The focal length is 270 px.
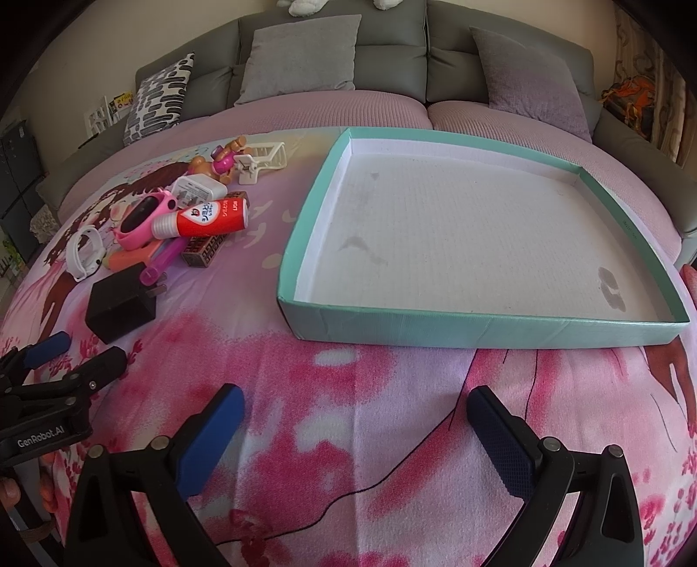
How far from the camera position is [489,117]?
43.5cm

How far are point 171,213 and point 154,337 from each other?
90 millimetres

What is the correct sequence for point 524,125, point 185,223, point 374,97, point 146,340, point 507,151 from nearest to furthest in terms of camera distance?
point 146,340 < point 185,223 < point 507,151 < point 524,125 < point 374,97

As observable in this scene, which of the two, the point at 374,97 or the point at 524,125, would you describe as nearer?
the point at 524,125

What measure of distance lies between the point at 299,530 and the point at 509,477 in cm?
7.8

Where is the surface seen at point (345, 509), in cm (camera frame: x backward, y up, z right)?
(-8.1, -7.6, -0.3)

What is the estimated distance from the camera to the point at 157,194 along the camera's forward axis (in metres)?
0.166

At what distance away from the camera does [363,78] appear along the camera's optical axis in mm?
650

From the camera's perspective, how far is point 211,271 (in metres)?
0.164

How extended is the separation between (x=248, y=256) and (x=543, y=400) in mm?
194

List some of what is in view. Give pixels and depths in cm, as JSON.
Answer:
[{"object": "bed", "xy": [348, 371], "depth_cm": 11.8}, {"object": "teal shallow box", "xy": [479, 329], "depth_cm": 10.1}]

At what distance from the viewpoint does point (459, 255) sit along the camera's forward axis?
15.3cm

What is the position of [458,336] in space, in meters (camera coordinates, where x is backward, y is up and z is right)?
(-0.107, -0.012, 0.044)

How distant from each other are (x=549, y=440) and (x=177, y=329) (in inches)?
7.28

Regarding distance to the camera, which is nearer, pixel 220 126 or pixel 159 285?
pixel 159 285

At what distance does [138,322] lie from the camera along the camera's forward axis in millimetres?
136

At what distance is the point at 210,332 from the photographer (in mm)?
133

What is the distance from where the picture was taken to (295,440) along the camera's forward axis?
0.099m
